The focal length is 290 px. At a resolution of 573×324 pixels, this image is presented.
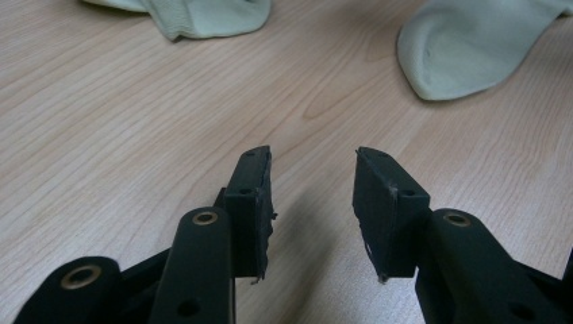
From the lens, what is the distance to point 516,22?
0.201 metres

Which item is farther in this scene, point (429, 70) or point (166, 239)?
point (429, 70)

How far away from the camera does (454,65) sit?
0.173 metres

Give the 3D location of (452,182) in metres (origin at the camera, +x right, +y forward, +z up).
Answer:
(0.077, 0.136, -0.010)

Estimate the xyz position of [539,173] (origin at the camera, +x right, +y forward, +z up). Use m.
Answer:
(0.123, 0.142, -0.005)

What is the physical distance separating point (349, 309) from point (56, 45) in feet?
0.662

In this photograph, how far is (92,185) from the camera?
0.406 feet

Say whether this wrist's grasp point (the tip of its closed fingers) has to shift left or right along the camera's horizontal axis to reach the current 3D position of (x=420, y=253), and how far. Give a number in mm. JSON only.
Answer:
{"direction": "right", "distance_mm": 24}

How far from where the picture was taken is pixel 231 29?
177mm

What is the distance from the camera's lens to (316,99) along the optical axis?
15.6 centimetres

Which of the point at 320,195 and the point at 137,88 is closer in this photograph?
the point at 320,195

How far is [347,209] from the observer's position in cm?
12.6

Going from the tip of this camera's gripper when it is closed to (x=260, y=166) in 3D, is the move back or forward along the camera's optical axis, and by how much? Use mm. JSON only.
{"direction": "back", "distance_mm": 26}

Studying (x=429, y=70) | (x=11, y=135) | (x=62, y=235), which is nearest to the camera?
(x=62, y=235)

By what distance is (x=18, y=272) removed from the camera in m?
0.105

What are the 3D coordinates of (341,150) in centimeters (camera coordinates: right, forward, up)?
(2.6, 14.1, 0.6)

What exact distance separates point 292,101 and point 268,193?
0.251 feet

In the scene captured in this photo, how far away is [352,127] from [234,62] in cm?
7.6

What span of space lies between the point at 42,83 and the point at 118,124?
0.051m

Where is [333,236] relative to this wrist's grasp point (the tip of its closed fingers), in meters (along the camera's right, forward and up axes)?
(0.009, 0.006, -0.023)

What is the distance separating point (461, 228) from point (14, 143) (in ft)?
0.577

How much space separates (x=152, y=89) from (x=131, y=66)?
0.022 metres

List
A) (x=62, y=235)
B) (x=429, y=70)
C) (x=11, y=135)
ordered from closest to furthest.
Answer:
(x=62, y=235), (x=11, y=135), (x=429, y=70)

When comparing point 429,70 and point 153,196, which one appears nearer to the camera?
point 153,196

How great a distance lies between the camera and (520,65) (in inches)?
7.12

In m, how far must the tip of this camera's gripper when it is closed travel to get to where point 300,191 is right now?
0.017

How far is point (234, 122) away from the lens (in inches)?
5.71
